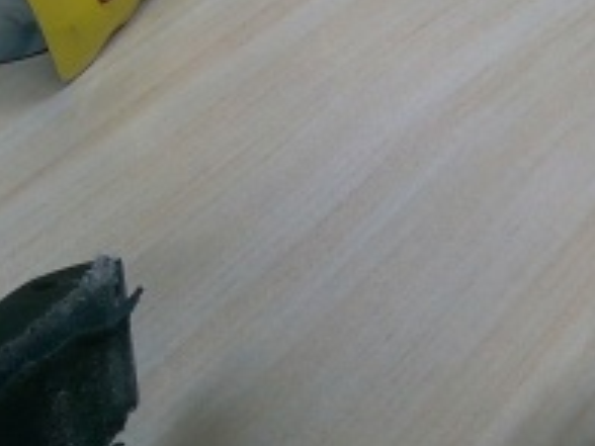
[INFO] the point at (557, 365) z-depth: 4.5 inches
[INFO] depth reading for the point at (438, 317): 4.7 inches
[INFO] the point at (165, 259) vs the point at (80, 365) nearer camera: the point at (80, 365)
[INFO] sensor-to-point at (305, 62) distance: 5.9 inches
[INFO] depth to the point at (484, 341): 4.6 inches
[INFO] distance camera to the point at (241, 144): 5.5 inches
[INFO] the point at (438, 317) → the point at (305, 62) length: 2.6 inches
